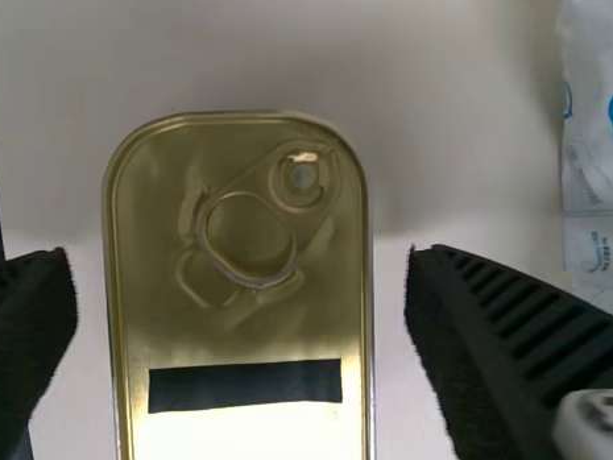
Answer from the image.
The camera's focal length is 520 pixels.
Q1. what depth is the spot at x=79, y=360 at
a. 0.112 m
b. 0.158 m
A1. b

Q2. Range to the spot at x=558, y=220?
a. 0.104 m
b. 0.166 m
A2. b

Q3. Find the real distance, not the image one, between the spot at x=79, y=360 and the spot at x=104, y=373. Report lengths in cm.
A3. 0.9 cm

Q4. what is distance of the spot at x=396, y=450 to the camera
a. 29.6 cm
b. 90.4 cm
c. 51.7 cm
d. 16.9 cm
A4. d

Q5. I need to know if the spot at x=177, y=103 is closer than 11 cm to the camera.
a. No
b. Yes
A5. a

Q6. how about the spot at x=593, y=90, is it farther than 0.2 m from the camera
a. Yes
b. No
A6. b

